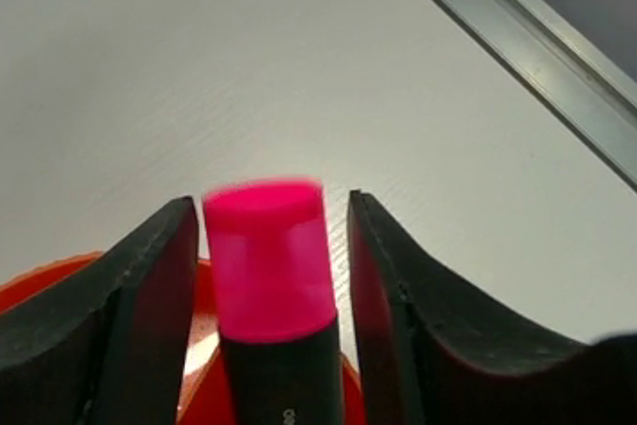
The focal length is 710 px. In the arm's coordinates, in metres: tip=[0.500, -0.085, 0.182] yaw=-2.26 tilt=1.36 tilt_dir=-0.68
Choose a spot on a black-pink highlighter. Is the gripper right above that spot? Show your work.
Black-pink highlighter: pixel (279, 368)
Going straight down, the gripper lands at: (271, 213)
Gap right in the picture ≈ 0.001 m
Gap up in the picture ≈ -0.029 m
Picture right, in the arm's axes = (cos(yaw), sin(yaw)) = (cos(-2.26), sin(-2.26)) = (-0.636, -0.772)
Picture up, in the arm's axes = (-sin(yaw), cos(yaw)) = (0.772, -0.636)
Move = gap right · picture right + gap up · picture up = 0.001 · (-0.636, -0.772) + (-0.029) · (0.772, -0.636) = (-0.023, 0.018) m
New position = tip + move = (0.500, -0.085) + (-0.023, 0.018) = (0.477, -0.067) m
Distance to move = √((-0.023)² + 0.018²) = 0.029 m
Lined up (within 0.02 m)? 0.029 ≥ 0.02, so no
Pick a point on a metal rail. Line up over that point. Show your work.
Metal rail: pixel (562, 63)
Going straight down, the gripper lands at: (271, 213)
Gap right in the picture ≈ 0.124 m
Gap up in the picture ≈ 0.132 m
Picture right, in the arm's axes = (cos(yaw), sin(yaw)) = (cos(-2.26), sin(-2.26)) = (-0.636, -0.772)
Picture up, in the arm's axes = (-sin(yaw), cos(yaw)) = (0.772, -0.636)
Move = gap right · picture right + gap up · picture up = 0.124 · (-0.636, -0.772) + 0.132 · (0.772, -0.636) = (0.023, -0.180) m
New position = tip + move = (0.500, -0.085) + (0.023, -0.180) = (0.523, -0.265) m
Distance to move = √(0.023² + (-0.180)²) = 0.181 m
Lined up before the move (within 0.02 m)? 0.181 ≥ 0.02, so no
